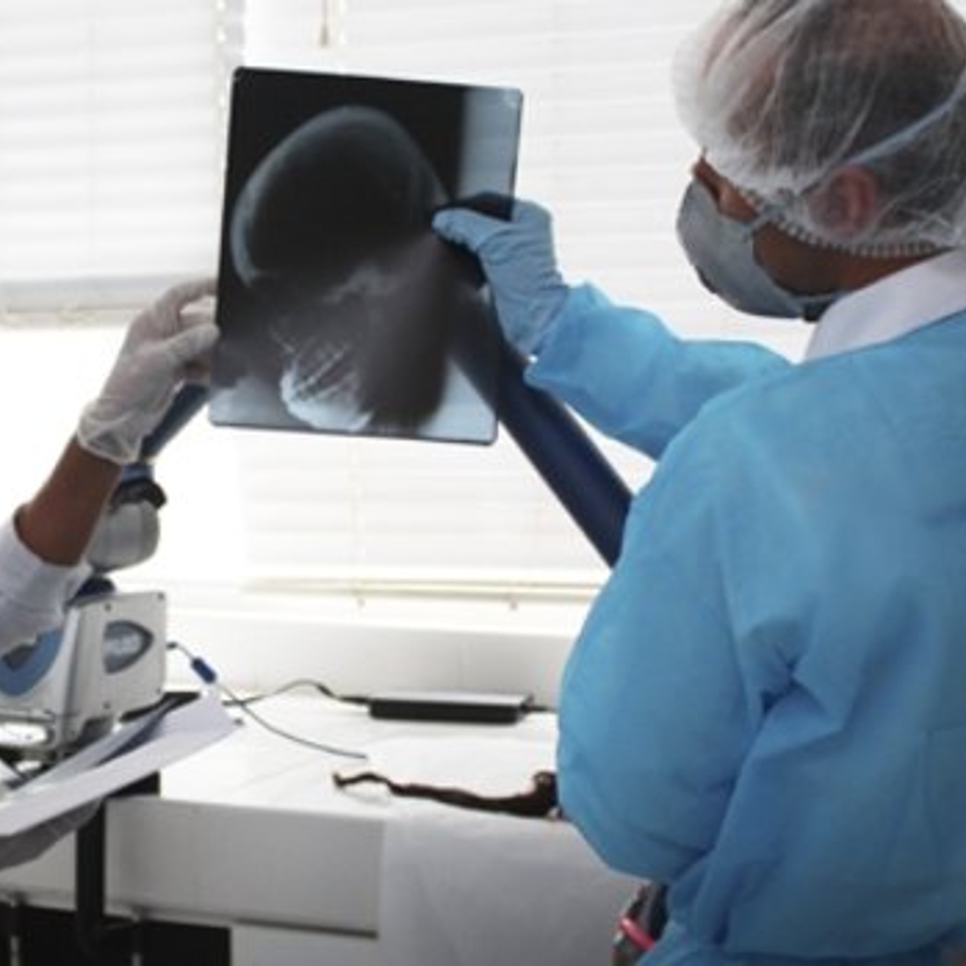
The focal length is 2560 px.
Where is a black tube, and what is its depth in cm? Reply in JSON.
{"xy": [566, 460], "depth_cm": 190.4}
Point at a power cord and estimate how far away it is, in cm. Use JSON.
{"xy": [250, 701], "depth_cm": 256.7}
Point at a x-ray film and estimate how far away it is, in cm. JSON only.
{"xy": [358, 256], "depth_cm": 191.0}
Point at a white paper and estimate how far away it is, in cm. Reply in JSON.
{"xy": [40, 790], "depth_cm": 180.1}
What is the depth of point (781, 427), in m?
1.524
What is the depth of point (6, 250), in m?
2.732
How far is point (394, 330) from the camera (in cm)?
191.8
